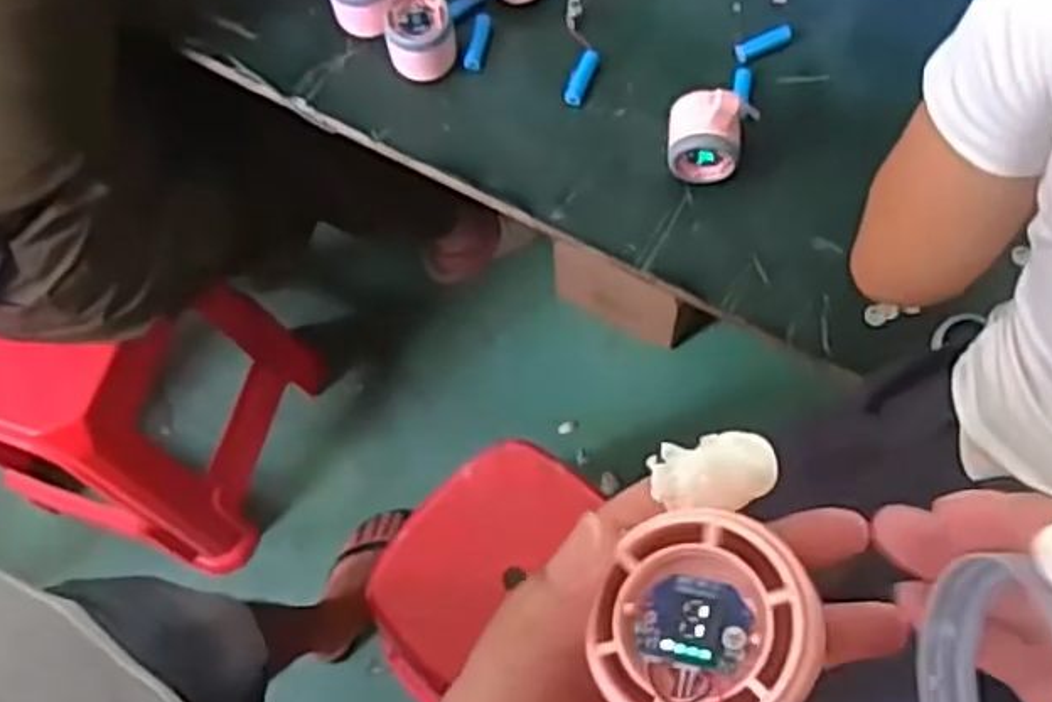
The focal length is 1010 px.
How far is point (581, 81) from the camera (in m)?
0.890
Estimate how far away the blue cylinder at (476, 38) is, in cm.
89.8
